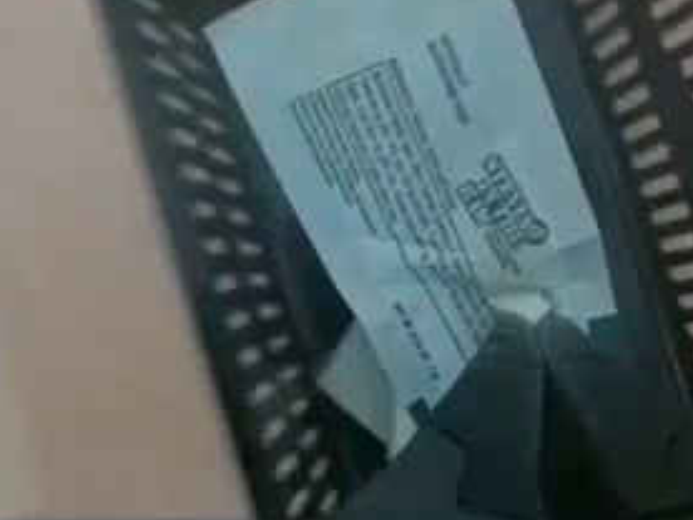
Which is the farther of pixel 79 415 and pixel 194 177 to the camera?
pixel 79 415

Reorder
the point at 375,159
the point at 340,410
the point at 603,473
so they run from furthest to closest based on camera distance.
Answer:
the point at 340,410 > the point at 375,159 > the point at 603,473

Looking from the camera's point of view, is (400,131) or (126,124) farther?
(126,124)

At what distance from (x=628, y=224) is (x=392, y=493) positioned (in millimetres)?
148

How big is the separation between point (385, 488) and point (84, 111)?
0.502 feet

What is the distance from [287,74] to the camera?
0.474 ft

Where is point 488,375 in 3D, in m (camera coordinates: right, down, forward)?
(0.015, 0.012, 0.086)

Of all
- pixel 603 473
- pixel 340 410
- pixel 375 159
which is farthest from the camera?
pixel 340 410

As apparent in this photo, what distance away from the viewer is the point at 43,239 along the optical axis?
19.0 cm

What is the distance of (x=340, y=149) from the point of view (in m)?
0.144

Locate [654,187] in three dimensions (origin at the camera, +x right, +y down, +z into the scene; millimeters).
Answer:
(72, -17, 181)

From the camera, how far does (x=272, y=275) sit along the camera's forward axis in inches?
7.18

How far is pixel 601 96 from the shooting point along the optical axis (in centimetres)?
19.0

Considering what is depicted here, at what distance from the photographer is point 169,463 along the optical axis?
18.8 cm

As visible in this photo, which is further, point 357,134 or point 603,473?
point 357,134

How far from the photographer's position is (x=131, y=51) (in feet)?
0.465

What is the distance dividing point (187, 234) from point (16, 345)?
0.234 feet

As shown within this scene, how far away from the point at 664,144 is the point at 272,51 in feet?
0.295

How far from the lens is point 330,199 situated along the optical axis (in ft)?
0.470

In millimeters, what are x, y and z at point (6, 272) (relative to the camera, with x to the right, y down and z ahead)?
(-75, 3, 189)

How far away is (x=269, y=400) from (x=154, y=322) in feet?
0.169

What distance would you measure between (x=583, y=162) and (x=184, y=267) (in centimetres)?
10.4

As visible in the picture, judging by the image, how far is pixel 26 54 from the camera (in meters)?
0.193
